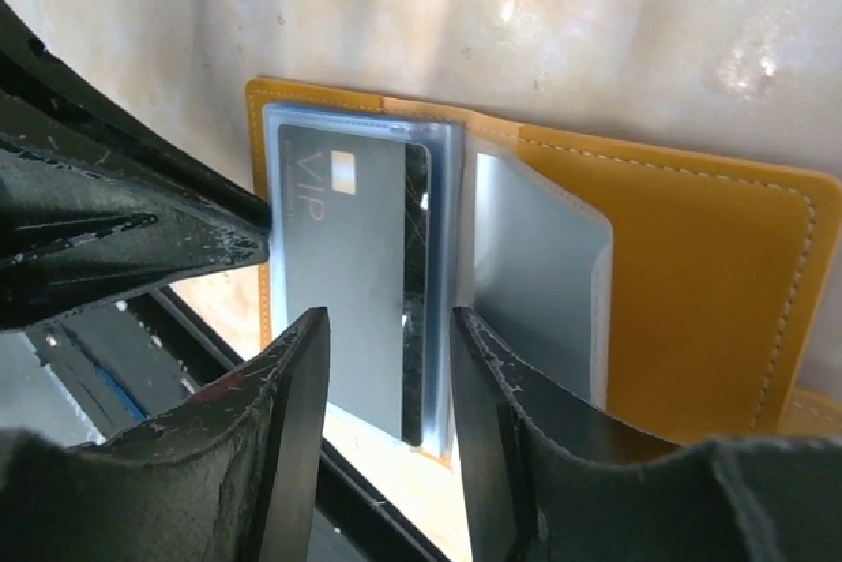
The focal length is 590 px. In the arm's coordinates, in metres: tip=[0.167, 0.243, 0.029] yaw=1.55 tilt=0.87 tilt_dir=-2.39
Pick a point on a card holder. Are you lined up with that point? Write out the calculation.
Card holder: at (728, 224)
Where the gripper would land if it went straight down: (409, 310)
Error right in the picture ≈ 0.069 m
Error up in the picture ≈ 0.034 m
Picture right, in the arm's axes = (cos(yaw), sin(yaw)) = (cos(1.55), sin(1.55)) = (0.021, 1.000)
Picture up, in the arm's axes = (-sin(yaw), cos(yaw)) = (-1.000, 0.021)
Move = error right × picture right + error up × picture up = 0.069 × (0.021, 1.000) + 0.034 × (-1.000, 0.021) = (-0.033, 0.070) m
Target = tip + move = (0.167, 0.243) + (-0.033, 0.070) = (0.134, 0.313) m
Length of the move = √((-0.033)² + 0.070²) = 0.077 m
Lined up (within 0.02 m)? 0.077 ≥ 0.02, so no
